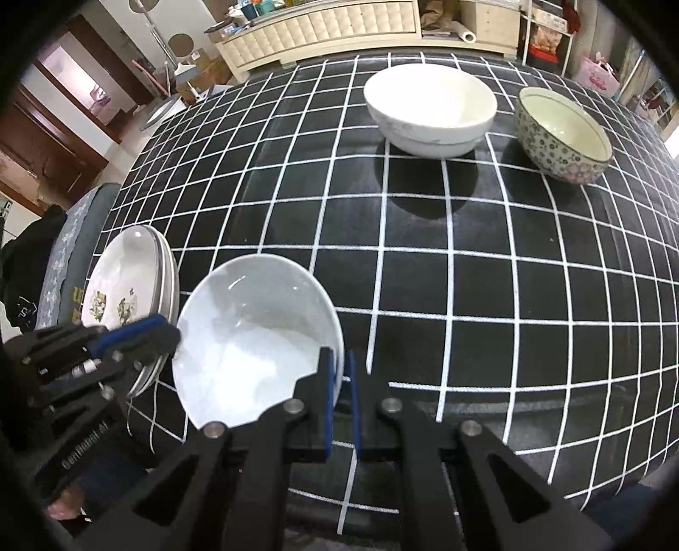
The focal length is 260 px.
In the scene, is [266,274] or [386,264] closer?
[266,274]

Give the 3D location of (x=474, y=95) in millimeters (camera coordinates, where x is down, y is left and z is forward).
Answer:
(-168, -117, 156)

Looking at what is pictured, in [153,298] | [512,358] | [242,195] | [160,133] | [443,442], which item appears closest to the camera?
[443,442]

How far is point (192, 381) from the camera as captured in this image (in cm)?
13.7

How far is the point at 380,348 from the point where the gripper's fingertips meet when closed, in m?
0.042

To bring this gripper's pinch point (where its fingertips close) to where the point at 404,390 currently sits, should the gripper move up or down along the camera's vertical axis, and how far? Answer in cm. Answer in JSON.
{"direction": "down", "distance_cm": 2.9}

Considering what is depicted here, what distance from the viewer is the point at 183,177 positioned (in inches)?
11.02

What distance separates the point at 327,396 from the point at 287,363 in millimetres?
80

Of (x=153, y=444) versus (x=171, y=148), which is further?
(x=171, y=148)

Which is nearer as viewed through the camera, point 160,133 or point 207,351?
point 207,351

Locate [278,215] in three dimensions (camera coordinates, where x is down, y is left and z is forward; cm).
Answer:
(-6.3, 5.3, 21.5)

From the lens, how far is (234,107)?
309 mm

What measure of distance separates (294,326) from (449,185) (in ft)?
0.526

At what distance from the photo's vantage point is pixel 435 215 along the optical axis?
18.0cm

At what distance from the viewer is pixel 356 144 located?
0.219 m

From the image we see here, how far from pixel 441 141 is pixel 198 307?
7.86 inches

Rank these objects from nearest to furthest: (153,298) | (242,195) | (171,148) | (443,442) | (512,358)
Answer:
(443,442), (512,358), (153,298), (242,195), (171,148)

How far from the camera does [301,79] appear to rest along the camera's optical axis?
0.291 meters

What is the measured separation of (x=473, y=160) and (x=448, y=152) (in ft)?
0.137

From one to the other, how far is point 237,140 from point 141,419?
34.8 centimetres

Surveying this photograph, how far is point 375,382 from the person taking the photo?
0.302ft

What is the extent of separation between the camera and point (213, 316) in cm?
15.7

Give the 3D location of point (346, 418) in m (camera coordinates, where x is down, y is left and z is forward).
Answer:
(0.085, -0.004, 0.154)

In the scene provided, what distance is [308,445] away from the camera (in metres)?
0.067

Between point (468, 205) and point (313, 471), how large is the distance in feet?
0.740

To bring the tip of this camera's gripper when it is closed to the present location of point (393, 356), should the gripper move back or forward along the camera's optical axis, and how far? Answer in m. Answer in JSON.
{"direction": "forward", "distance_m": 0.030}

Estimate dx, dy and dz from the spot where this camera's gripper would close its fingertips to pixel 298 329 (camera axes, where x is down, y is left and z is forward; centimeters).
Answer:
(-1.1, 2.6, 2.9)
